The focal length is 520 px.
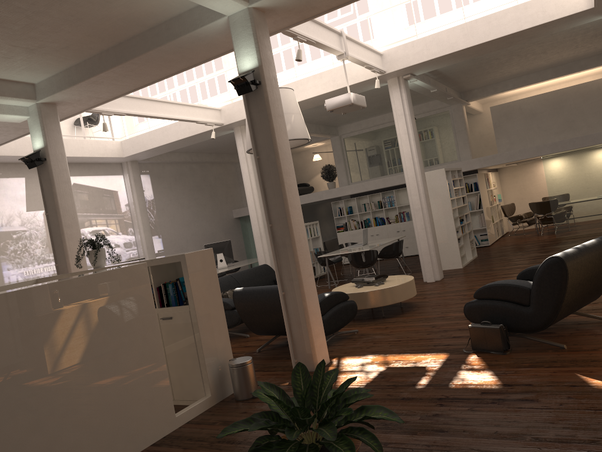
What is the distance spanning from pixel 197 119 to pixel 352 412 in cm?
1090

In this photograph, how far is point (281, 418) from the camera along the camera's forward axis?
4261 millimetres

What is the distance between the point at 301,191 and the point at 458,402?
19.4 meters

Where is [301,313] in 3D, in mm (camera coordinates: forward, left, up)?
(7091, -4, -1195)

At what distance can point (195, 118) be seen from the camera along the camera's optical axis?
13.4m

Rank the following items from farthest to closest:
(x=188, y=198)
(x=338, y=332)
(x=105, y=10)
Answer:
(x=188, y=198) > (x=338, y=332) > (x=105, y=10)

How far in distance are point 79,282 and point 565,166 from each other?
15.4 meters

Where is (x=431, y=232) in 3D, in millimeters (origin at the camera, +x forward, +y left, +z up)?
(12578, -3156, -149)

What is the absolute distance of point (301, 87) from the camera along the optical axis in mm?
13014

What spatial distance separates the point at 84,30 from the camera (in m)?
7.57

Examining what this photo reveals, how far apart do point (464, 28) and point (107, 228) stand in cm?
1184

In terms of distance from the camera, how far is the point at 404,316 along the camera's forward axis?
940 centimetres

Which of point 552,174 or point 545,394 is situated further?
point 552,174

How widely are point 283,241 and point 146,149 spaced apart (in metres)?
10.1

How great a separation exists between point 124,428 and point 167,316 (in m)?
1.64

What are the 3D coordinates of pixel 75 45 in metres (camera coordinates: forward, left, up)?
(8.00, 3.46, 2.77)

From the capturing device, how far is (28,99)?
9246 mm

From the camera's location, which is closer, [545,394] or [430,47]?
[545,394]

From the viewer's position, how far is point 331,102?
987cm

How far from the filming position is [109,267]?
280 inches

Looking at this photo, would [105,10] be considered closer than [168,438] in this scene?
No

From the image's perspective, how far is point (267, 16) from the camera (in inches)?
293

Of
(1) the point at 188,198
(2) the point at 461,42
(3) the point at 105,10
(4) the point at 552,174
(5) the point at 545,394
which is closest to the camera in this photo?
(5) the point at 545,394
